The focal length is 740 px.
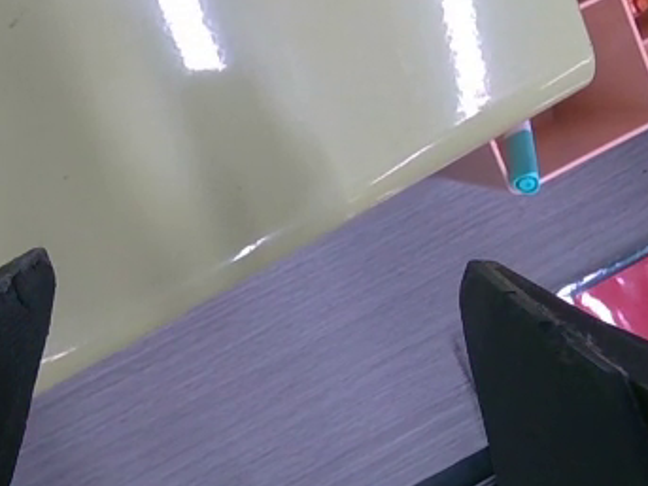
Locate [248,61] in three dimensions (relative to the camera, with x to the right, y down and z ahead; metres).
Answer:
(-0.020, -0.047, 0.188)

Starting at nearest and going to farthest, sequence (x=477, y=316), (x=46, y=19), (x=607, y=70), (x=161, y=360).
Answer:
1. (x=477, y=316)
2. (x=46, y=19)
3. (x=607, y=70)
4. (x=161, y=360)

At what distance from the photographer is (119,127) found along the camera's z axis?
18.3 centimetres

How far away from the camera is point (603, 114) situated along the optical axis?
0.36m

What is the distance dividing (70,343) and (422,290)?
25.2 centimetres

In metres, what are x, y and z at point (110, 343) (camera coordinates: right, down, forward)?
(-0.057, 0.026, 0.198)

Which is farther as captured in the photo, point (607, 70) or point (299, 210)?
point (607, 70)

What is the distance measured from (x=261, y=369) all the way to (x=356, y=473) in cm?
8.1

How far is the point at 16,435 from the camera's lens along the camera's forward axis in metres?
0.13

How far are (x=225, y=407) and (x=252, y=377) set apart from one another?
21 mm

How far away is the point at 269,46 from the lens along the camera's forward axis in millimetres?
189

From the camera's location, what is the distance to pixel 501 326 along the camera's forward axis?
0.13 m

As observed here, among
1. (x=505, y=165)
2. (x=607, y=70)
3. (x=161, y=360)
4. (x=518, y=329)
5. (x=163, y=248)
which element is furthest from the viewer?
(x=161, y=360)

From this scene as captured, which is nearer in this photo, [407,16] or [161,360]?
[407,16]

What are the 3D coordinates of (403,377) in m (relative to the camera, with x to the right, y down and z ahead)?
(0.043, 0.073, 0.420)

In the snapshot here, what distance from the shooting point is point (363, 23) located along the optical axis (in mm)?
195

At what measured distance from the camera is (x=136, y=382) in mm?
384

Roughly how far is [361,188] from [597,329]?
108 mm

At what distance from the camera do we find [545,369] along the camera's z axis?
11.2cm

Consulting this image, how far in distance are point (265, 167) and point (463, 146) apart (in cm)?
6.0

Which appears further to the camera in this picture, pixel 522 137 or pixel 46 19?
pixel 522 137

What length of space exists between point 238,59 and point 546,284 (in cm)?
29.6

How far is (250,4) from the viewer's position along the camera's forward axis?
0.606 feet
